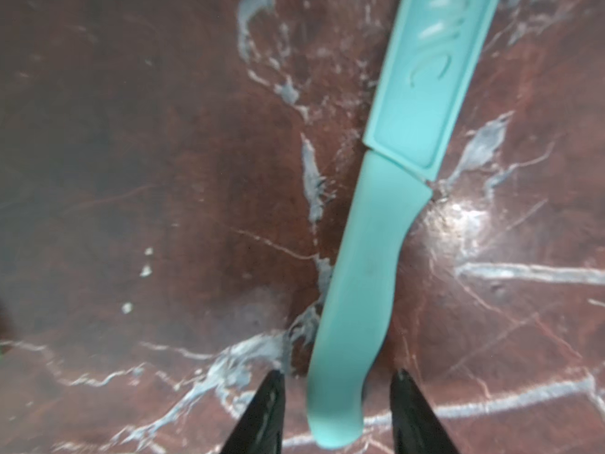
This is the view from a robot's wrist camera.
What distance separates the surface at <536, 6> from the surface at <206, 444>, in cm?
16.3 cm

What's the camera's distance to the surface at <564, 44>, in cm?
6.3 cm

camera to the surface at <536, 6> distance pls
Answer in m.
0.062 m

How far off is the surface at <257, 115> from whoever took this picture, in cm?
8.0 cm

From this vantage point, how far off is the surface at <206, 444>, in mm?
126 mm

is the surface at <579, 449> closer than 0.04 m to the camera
no

